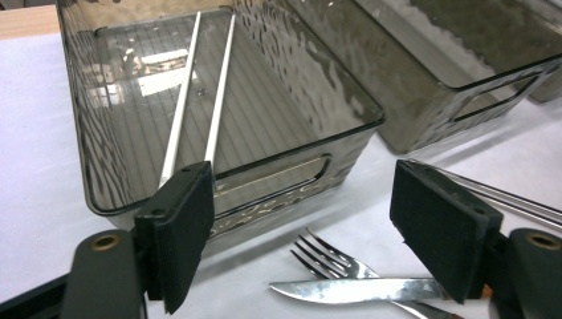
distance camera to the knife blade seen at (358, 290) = 17.4cm
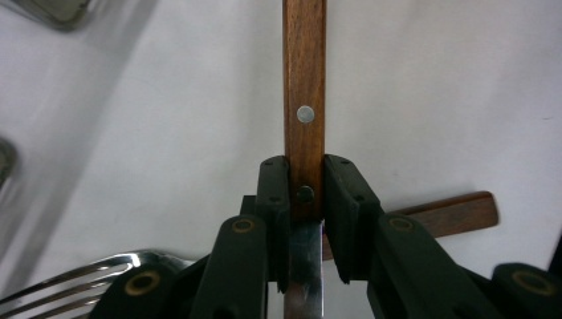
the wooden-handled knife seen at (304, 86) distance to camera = 8.6cm
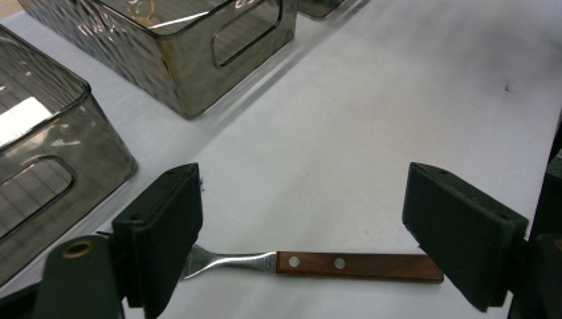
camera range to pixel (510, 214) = 6.6cm
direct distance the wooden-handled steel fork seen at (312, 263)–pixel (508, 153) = 18.5cm
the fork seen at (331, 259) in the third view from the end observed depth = 18.5cm
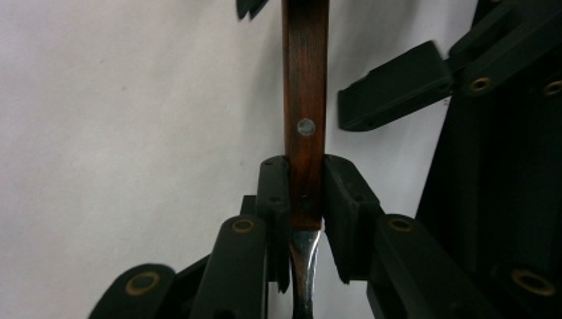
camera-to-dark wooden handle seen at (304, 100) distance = 8.3cm
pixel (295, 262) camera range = 9.2cm
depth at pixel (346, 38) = 13.5cm
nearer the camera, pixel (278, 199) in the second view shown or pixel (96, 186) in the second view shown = pixel (278, 199) in the second view shown
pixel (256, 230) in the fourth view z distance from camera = 6.5cm
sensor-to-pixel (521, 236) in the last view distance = 18.0cm
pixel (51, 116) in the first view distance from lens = 23.1cm
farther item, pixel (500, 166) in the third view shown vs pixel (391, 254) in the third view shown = pixel (500, 166) in the third view shown
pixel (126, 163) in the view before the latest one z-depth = 19.1cm
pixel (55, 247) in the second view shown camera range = 11.9cm
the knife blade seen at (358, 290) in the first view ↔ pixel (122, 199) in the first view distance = 15.1cm
